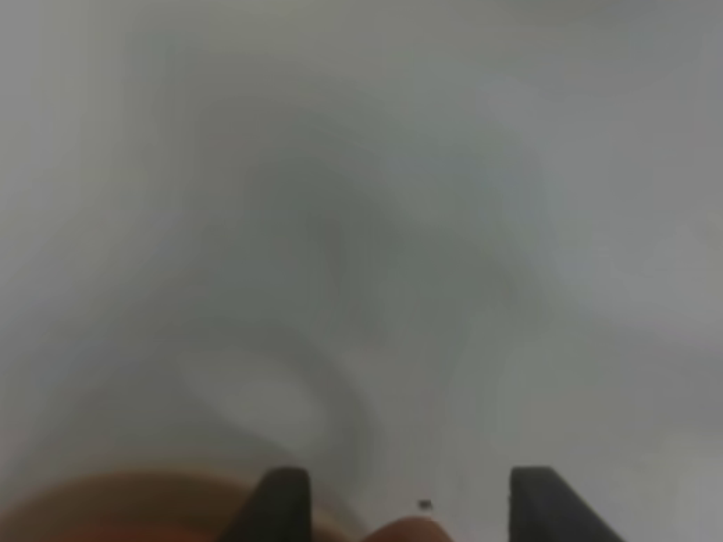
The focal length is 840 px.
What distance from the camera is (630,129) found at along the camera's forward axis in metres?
0.156

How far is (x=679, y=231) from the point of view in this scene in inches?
6.18

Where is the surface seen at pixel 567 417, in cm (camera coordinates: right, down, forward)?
(4.0, 2.9, 16.4)

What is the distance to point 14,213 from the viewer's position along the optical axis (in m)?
0.173

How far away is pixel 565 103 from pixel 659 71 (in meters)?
0.017

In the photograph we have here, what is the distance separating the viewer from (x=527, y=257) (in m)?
0.162

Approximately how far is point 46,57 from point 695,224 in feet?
0.424

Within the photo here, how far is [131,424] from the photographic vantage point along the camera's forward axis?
0.175 meters

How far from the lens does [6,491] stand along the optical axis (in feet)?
0.593

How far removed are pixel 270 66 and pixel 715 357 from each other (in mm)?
101

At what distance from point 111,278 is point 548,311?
0.087 metres

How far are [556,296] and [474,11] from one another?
0.183 feet

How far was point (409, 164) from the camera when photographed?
0.163m

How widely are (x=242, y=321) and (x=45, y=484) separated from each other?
5.5cm

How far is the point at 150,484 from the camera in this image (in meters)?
0.176

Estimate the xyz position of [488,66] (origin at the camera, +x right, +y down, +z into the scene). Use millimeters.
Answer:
(24, -38, 158)

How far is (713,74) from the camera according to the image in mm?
152

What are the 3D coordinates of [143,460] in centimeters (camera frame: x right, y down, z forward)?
(-4.5, 3.9, 17.6)
